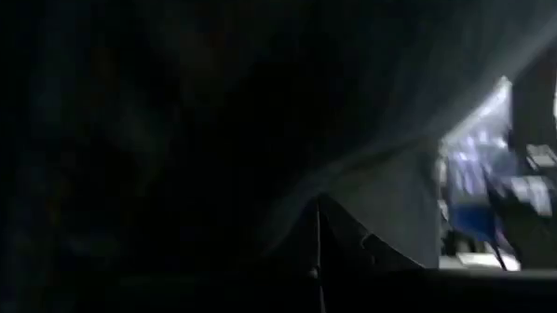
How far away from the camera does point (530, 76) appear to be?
0.315 meters

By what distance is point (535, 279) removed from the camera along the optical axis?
0.034 metres

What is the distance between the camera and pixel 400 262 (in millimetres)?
60

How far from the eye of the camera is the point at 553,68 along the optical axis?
0.291m

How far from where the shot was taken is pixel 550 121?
32.4 centimetres

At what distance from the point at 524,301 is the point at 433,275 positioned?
1.0 cm

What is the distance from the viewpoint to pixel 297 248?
6.7cm

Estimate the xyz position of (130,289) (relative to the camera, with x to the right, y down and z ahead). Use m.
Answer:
(-0.017, 0.015, 0.035)

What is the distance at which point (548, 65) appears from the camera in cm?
29.6

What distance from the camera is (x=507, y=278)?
0.034 metres

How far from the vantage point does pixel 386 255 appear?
6.3 centimetres

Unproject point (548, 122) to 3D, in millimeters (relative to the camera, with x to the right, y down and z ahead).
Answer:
(301, -38, 326)

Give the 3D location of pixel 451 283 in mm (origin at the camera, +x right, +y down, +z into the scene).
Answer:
(20, 15, 34)
